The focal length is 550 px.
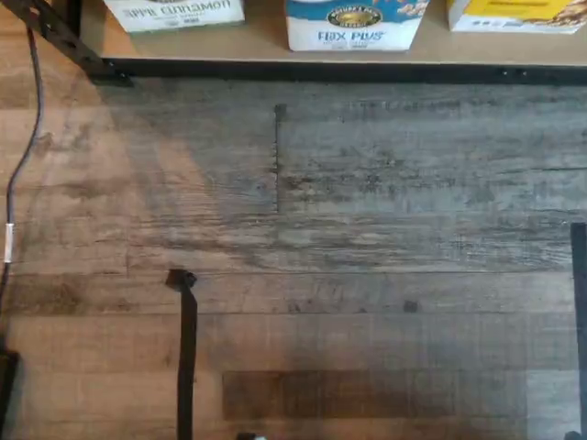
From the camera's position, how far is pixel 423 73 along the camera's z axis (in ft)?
2.023

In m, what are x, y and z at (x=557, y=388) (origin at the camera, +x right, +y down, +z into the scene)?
(0.293, 0.181, 0.639)

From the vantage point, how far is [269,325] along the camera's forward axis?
65.0cm

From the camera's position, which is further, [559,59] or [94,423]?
[94,423]

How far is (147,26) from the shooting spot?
1.851 feet

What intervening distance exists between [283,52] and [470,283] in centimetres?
33.5

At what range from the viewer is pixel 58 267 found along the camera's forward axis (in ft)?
2.162

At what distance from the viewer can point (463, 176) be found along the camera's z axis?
25.64 inches

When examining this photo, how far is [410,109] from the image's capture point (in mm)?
656

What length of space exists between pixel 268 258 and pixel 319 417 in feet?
0.637

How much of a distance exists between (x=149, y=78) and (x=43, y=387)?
385mm

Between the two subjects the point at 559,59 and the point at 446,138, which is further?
the point at 446,138

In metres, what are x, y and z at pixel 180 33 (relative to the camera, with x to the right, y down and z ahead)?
(-0.127, -0.206, 0.582)

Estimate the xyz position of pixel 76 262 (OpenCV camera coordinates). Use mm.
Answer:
(-266, 38, 658)

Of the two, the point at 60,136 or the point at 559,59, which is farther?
the point at 60,136

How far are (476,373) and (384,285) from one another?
0.145 meters

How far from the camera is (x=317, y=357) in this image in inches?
25.45

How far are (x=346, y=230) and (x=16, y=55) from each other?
45.0cm

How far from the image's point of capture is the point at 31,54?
666mm

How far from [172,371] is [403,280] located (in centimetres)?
29.1

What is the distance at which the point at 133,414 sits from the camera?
2.132ft
